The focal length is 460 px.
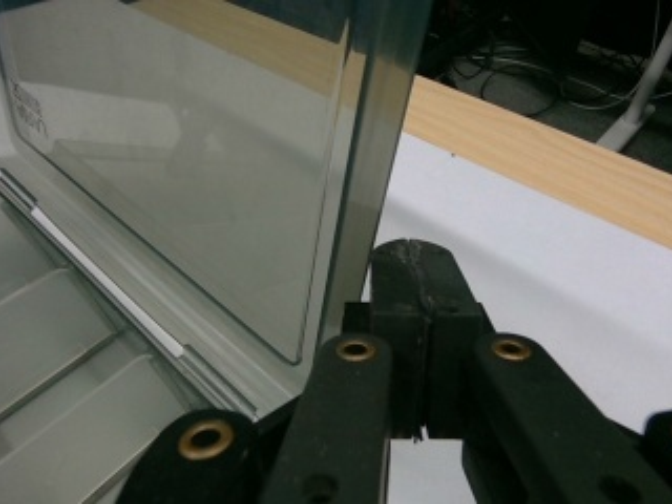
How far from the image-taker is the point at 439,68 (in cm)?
158.1

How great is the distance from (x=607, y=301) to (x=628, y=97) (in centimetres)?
163.2

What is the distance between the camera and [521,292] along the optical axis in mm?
192

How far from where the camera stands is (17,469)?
11.8 centimetres

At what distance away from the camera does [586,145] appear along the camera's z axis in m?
0.296

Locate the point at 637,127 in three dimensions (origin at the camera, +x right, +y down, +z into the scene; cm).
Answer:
(92.5, -38.4, 132.9)

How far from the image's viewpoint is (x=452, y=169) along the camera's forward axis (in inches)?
9.87

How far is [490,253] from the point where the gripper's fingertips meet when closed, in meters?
0.111

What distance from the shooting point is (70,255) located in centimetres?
16.2

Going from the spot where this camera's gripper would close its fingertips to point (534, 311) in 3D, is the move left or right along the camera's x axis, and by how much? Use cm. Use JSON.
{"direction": "right", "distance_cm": 6.6}

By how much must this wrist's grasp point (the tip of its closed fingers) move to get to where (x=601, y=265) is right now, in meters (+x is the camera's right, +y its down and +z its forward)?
(0.104, 0.000, 0.088)

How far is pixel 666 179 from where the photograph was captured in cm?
27.1

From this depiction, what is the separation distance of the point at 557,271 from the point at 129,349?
0.182 m

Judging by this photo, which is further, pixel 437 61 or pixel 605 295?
pixel 437 61

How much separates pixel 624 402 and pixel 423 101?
0.814 feet

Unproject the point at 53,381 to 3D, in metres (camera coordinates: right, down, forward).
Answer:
(-0.103, 0.047, 0.174)

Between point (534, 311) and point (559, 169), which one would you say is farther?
point (559, 169)

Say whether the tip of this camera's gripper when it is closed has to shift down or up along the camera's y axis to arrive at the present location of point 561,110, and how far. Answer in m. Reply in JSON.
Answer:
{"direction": "up", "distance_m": 0.472}

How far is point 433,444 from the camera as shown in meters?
0.153

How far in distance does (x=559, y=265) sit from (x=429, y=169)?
0.290 ft

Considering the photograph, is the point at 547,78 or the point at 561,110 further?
the point at 547,78

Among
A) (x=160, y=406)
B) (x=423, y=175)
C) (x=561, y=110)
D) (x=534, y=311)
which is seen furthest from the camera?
(x=561, y=110)

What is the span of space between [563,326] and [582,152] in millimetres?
164

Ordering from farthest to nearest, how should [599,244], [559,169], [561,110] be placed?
[561,110]
[559,169]
[599,244]

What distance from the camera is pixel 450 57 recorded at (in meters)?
1.603

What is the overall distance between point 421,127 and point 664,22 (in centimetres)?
148.4

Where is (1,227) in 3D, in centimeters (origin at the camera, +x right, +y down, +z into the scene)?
(-12.7, -0.9, 18.3)
